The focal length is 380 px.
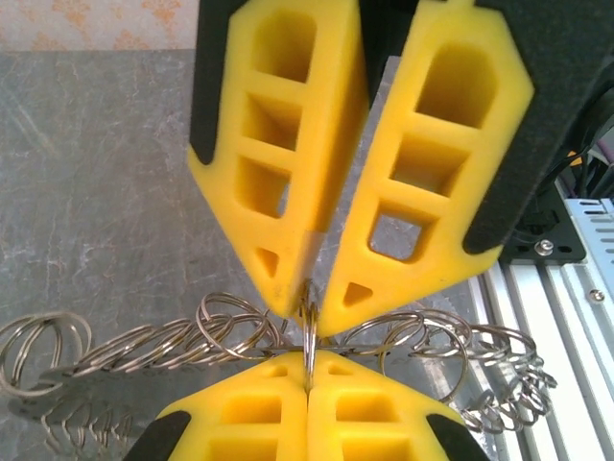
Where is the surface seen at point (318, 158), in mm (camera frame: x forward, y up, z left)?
(66, 13, -3)

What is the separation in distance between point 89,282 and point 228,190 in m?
0.308

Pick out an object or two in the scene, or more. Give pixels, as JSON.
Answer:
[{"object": "keyring", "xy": [174, 340]}]

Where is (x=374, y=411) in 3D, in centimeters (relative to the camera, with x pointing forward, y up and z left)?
(7.3, -3.5, -1.4)

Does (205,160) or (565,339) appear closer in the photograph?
(205,160)

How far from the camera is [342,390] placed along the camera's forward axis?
7.2 cm

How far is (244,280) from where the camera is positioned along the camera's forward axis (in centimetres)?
31.9

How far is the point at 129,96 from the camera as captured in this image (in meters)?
0.483

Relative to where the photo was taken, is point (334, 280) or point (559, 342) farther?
point (559, 342)

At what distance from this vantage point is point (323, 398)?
0.226 ft

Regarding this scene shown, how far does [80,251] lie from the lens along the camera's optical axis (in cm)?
34.5

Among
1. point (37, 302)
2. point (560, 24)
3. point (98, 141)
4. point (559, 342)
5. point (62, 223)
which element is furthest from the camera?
point (98, 141)

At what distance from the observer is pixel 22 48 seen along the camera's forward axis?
24.60 inches

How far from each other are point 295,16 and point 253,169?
0.028 meters

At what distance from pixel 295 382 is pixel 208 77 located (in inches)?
2.36

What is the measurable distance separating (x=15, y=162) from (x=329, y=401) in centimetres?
49.0

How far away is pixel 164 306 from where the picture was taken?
1.012 feet

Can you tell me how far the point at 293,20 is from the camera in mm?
62
